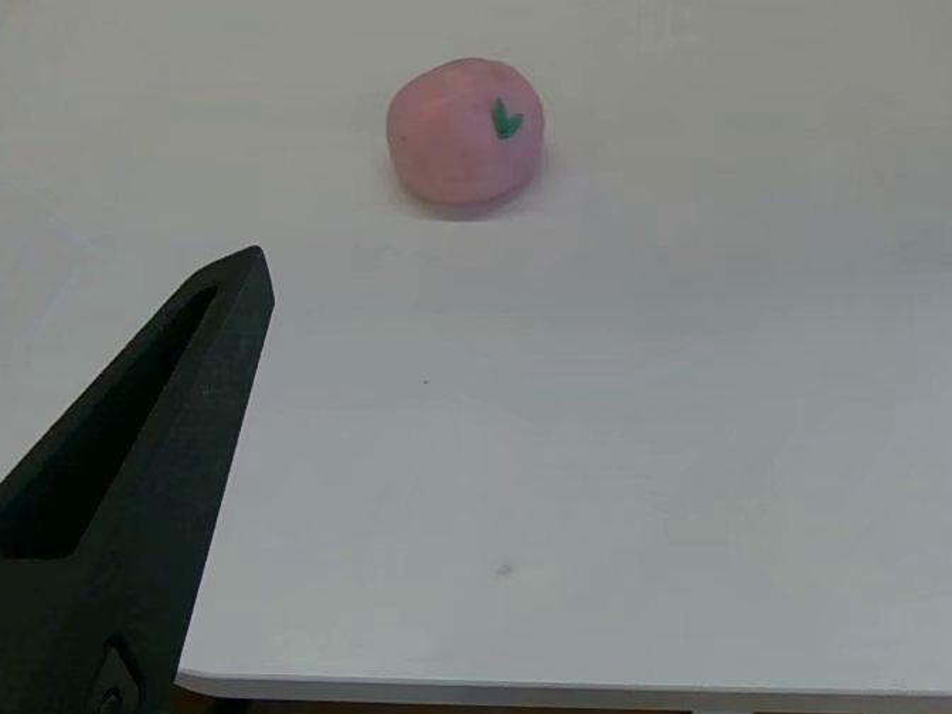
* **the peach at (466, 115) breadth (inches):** 2.4
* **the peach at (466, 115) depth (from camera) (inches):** 13.3
